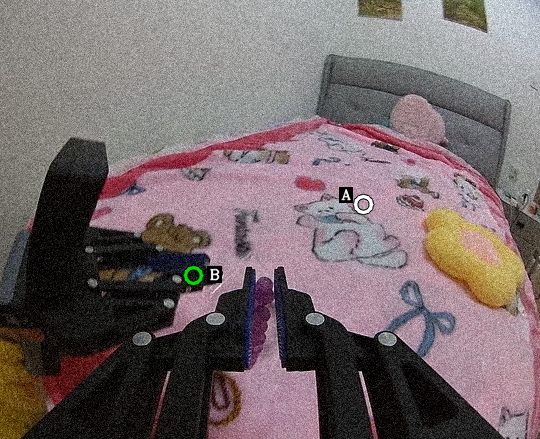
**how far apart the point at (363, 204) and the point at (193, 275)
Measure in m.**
0.511 metres.

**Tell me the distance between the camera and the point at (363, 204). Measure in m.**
0.581 metres.

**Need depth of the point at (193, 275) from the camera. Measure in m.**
0.176 metres.

